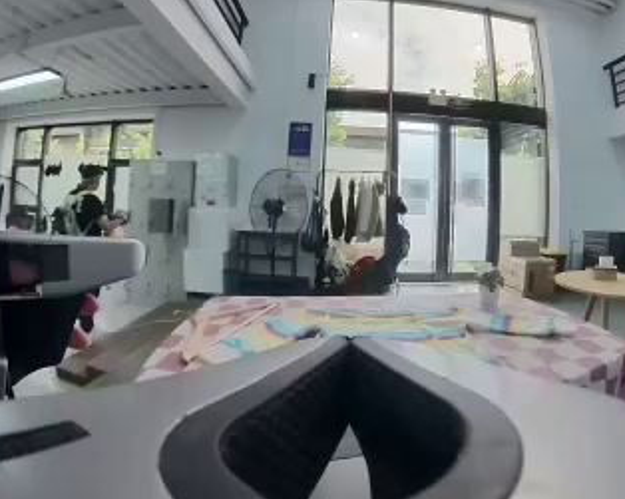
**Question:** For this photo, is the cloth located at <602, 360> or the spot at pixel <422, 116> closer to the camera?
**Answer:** the cloth located at <602, 360>

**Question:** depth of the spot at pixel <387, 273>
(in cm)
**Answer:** 367.3 centimetres

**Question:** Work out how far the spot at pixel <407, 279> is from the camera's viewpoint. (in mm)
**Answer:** 4141 millimetres

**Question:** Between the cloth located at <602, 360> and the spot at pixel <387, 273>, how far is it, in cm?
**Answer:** 318.5 centimetres

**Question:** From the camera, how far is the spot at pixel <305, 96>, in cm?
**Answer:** 364.4 centimetres

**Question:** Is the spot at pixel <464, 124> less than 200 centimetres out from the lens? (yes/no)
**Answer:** no

